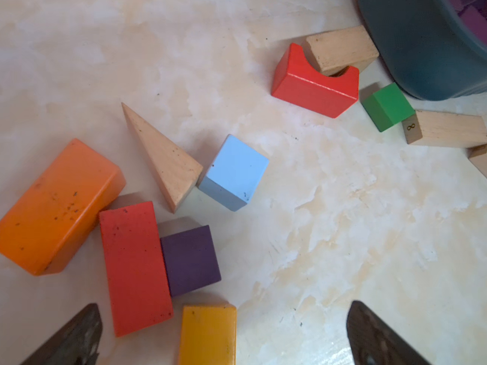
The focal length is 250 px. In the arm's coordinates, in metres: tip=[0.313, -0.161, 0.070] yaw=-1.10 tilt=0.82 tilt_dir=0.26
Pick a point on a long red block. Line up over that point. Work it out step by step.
Long red block: pixel (134, 267)
Going straight down, the gripper lands at: (200, 294)
Offset right in the picture ≈ -0.037 m
Offset up in the picture ≈ 0.015 m
Picture right, in the arm's axes = (cos(yaw), sin(yaw)) = (cos(-1.10), sin(-1.10)) = (0.454, -0.891)
Picture up, in the arm's axes = (-sin(yaw), cos(yaw)) = (0.891, 0.454)
Move = offset right × picture right + offset up × picture up = -0.037 × (0.454, -0.891) + 0.015 × (0.891, 0.454) = (-0.003, 0.040) m
New position = tip + move = (0.313, -0.161) + (-0.003, 0.040) = (0.310, -0.121) m
Length of the move = √((-0.003)² + 0.040²) = 0.040 m
Lined up to begin with (within 0.02 m)? 0.040 ≥ 0.02, so no
